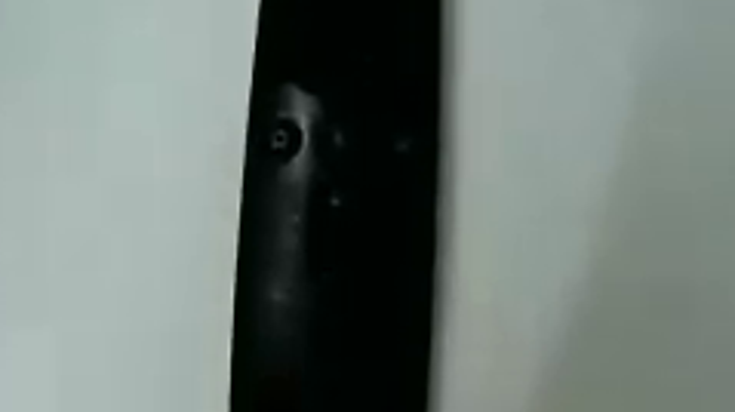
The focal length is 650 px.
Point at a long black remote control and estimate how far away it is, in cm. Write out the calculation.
Location: (339, 210)
Endpoints: (241, 210), (435, 220)
Span in the image = sqrt((435 - 241)^2 + (220 - 210)^2) = 194 px
Real span: about 3.6 cm
Depth = focal length * real span / span in the image = 650 * 3.6 / 194 = 12.1 cm
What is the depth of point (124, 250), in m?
0.137
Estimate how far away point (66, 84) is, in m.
0.147
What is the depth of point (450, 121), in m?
0.140
